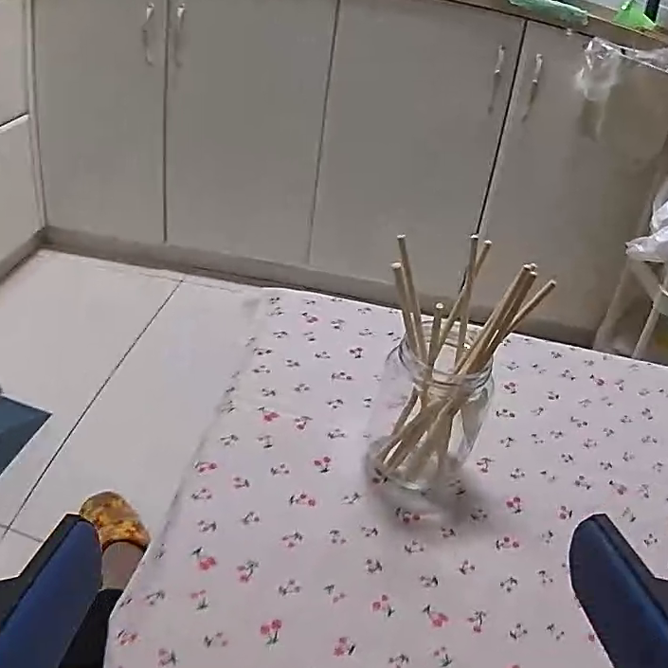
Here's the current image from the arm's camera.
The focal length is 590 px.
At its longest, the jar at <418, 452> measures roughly 12 cm.
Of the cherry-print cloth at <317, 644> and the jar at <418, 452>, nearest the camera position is the cherry-print cloth.
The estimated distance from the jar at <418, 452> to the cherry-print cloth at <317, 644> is 16 cm.
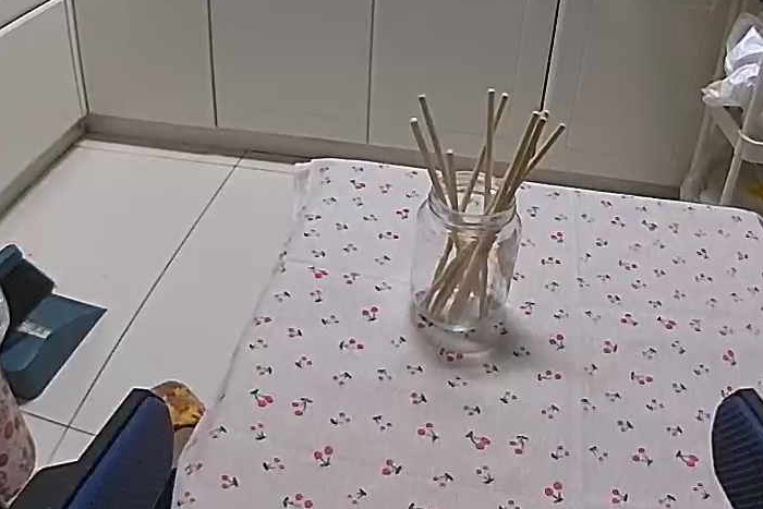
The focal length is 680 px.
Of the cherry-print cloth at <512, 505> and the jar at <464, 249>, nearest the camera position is the cherry-print cloth.
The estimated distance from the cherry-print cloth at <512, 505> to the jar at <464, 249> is 19 cm.
